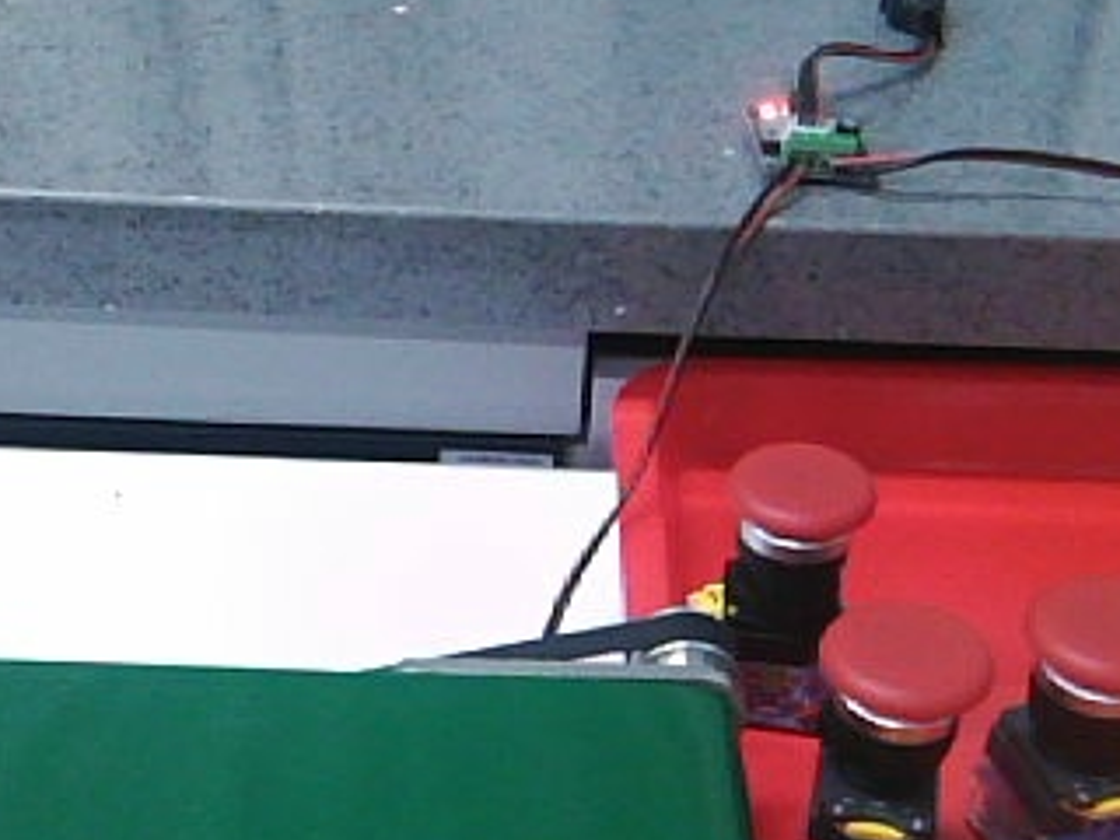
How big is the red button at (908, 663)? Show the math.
Physical span ~ 3.7 cm
Edge pixels: (820, 663), (992, 663)
Span in pixels = 992 - 820 = 172 px
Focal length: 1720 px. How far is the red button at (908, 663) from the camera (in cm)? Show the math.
Distance = focal length * physical span / span in pixels = 1720 * 3.7 / 172 = 37.0 cm
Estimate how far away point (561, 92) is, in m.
0.584
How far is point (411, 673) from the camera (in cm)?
39.3
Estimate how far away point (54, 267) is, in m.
0.532
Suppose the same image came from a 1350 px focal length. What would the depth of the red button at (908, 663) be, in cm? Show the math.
Distance = focal length * physical span / span in pixels = 1350 * 3.7 / 172 = 29.0 cm
